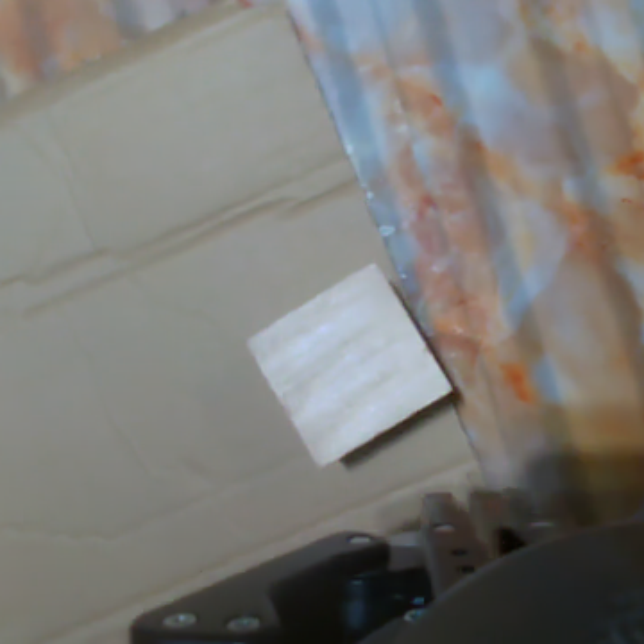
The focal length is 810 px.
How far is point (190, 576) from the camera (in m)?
0.374
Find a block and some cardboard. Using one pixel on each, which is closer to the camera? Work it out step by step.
Block: pixel (346, 360), depth ≈ 31.2 cm
Cardboard: pixel (27, 462), depth ≈ 38.1 cm
Depths: 31.2 < 38.1
Answer: block
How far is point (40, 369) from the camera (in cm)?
38.2
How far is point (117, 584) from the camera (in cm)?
37.7
